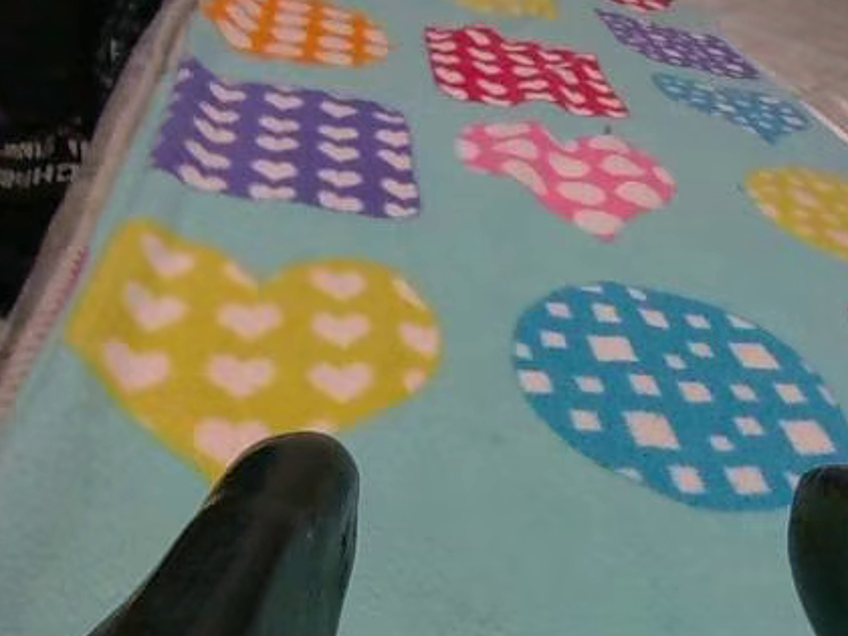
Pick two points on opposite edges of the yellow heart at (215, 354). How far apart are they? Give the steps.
Real size: about 10.6 cm
Edges: (70, 328), (416, 391)
Apparent size = sqrt((416 - 70)^2 + (391 - 328)^2) = 352 px
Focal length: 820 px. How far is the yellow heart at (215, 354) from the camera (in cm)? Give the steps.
Distance = focal length * real size / apparent size = 820 * 10.6 / 352 = 24.7 cm
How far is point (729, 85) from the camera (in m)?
0.670
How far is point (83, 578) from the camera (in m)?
0.189
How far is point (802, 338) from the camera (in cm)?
36.5
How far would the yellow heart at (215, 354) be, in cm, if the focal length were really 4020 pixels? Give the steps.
Distance = focal length * real size / apparent size = 4020 * 10.6 / 352 = 121.1 cm
